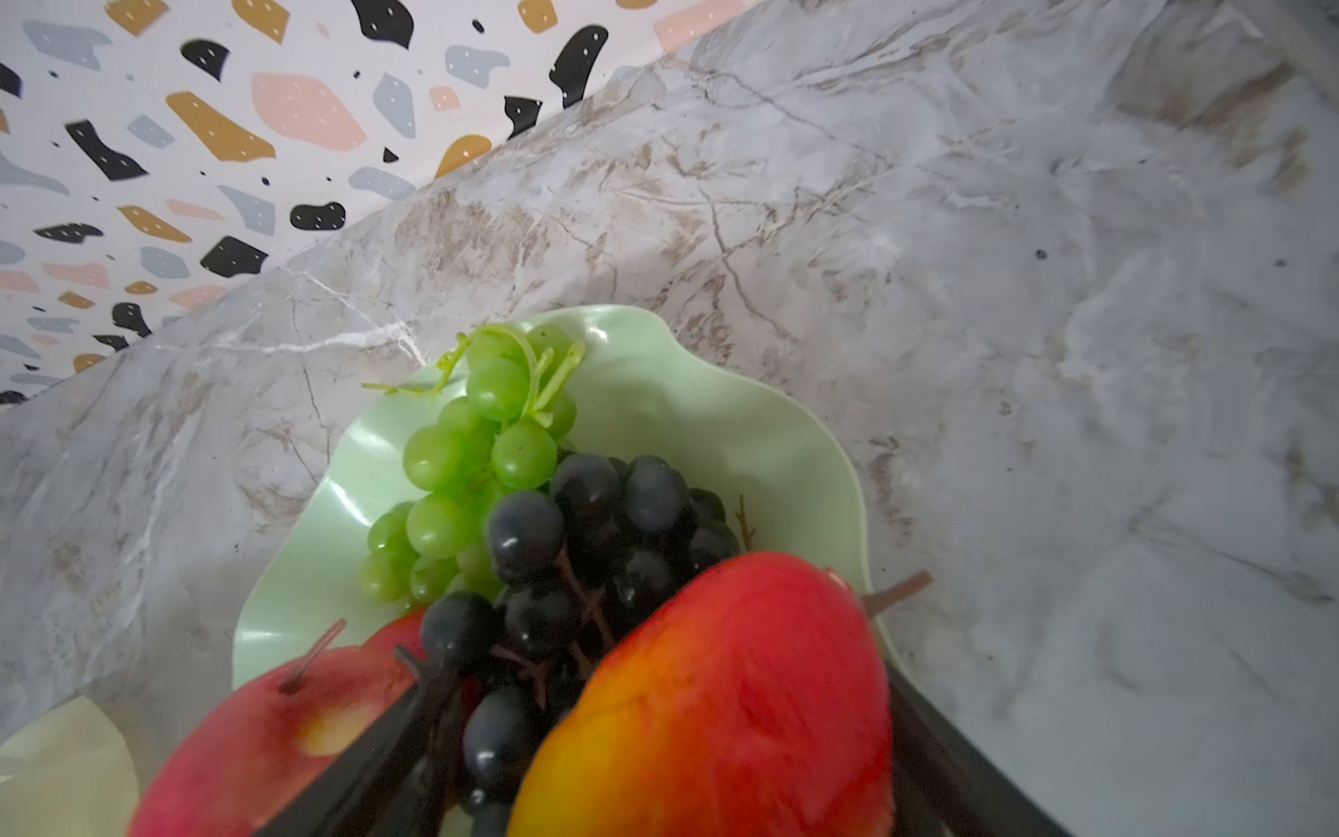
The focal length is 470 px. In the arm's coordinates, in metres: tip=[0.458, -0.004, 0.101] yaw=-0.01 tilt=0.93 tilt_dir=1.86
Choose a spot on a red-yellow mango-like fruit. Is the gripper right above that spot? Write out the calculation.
Red-yellow mango-like fruit: pixel (724, 695)
Where the gripper would land: (662, 683)
Gap right in the picture: about 0.021 m
Gap up in the picture: about 0.001 m
Picture right, in the arm's axes = (cos(yaw), sin(yaw)) = (cos(-0.01), sin(-0.01)) = (1.000, -0.010)
Picture up, in the arm's axes = (-sin(yaw), cos(yaw)) = (0.010, 1.000)
Move = gap right * picture right + gap up * picture up = 0.021 * (1.000, -0.010) + 0.001 * (0.010, 1.000) = (0.021, 0.001) m
Goal = tip + move = (0.458, -0.004) + (0.021, 0.001) = (0.479, -0.003) m
Distance to move = sqrt(0.021^2 + 0.001^2) = 0.021 m
Lined up (within 0.02 m)? 0.021 >= 0.02, so no
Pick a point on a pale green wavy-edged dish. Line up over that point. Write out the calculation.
Pale green wavy-edged dish: pixel (687, 376)
Where the gripper would land: (662, 683)
Gap right in the picture: about 0.002 m
Gap up in the picture: about 0.073 m
Picture right, in the arm's axes = (cos(yaw), sin(yaw)) = (cos(-0.01), sin(-0.01)) = (1.000, -0.010)
Picture up, in the arm's axes = (-sin(yaw), cos(yaw)) = (0.010, 1.000)
Move = gap right * picture right + gap up * picture up = 0.002 * (1.000, -0.010) + 0.073 * (0.010, 1.000) = (0.003, 0.073) m
Goal = tip + move = (0.458, -0.004) + (0.003, 0.073) = (0.461, 0.069) m
Distance to move = sqrt(0.003^2 + 0.073^2) = 0.073 m
Lined up before moving (within 0.02 m)? 0.073 >= 0.02, so no
